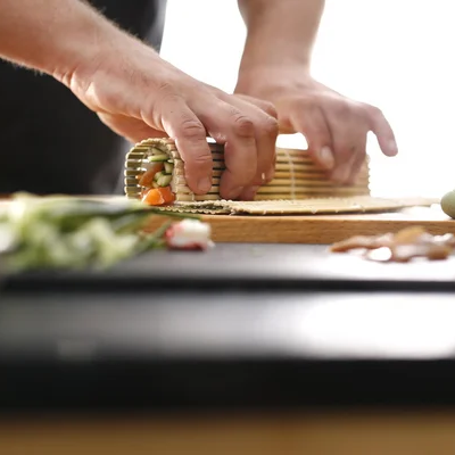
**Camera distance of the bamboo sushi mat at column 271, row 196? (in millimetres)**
Maybe 945 millimeters.

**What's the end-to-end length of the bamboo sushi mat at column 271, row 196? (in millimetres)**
Looks like 270 millimeters.

